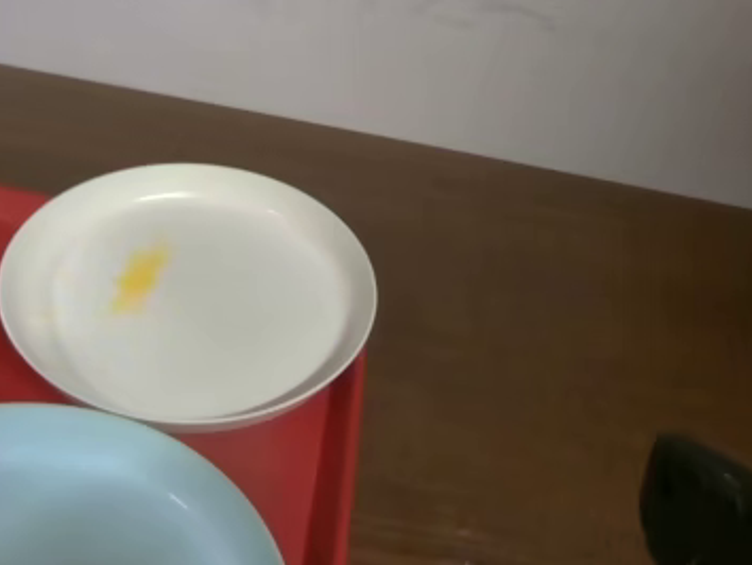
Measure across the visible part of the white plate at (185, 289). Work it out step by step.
Actual size ≈ 18.4 cm
Edge pixels: (11, 240), (361, 346)
Size in pixels = √((361 - 11)² + (346 - 240)²) = 366 px
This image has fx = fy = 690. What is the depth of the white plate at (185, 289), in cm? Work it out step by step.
Distance = focal length × actual size / size in pixels = 690 × 18.4 / 366 = 34.7 cm
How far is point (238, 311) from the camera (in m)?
0.360
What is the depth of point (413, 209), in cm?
51.7
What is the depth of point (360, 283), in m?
0.373
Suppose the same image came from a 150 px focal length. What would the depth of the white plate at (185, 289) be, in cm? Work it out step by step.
Distance = focal length × actual size / size in pixels = 150 × 18.4 / 366 = 7.5 cm
